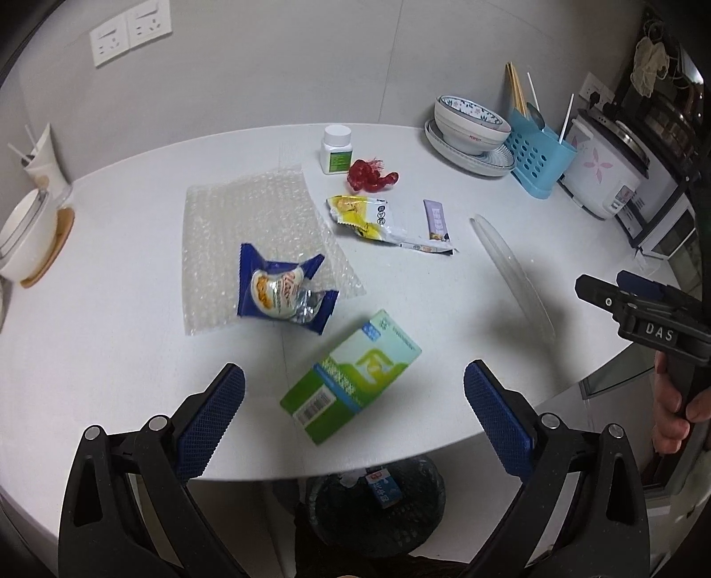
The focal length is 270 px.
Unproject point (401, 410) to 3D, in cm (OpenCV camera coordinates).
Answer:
(4.2, 10.4, 22.3)

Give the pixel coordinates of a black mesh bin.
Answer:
(374,505)

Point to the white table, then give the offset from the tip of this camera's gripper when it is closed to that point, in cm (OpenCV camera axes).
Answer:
(133, 311), offset (-24.4, -1.3, 10.2)

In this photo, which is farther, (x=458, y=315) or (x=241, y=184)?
(x=241, y=184)

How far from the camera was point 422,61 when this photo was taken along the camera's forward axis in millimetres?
354

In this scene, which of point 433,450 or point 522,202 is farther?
point 522,202

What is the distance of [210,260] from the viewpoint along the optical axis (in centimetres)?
27.6

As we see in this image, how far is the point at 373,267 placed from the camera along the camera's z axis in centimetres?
29.4

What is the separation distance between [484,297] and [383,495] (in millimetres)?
586

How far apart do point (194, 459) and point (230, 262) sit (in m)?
0.25

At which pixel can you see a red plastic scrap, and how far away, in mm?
(369,174), 345 mm

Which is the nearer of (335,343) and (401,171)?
(335,343)

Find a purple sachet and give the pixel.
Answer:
(438, 225)

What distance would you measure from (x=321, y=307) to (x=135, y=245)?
0.27 m

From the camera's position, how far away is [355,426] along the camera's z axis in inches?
8.37

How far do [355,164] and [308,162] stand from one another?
0.245 ft

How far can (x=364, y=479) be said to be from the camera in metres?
0.63

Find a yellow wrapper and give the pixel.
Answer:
[365,216]

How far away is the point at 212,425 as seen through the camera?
0.08 metres

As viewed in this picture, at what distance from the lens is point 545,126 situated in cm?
38.2

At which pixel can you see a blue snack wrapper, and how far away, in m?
(285, 289), 0.224 m

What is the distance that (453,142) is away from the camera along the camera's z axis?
415 mm

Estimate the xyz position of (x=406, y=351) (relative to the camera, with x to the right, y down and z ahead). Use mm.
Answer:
(41, 45, 202)
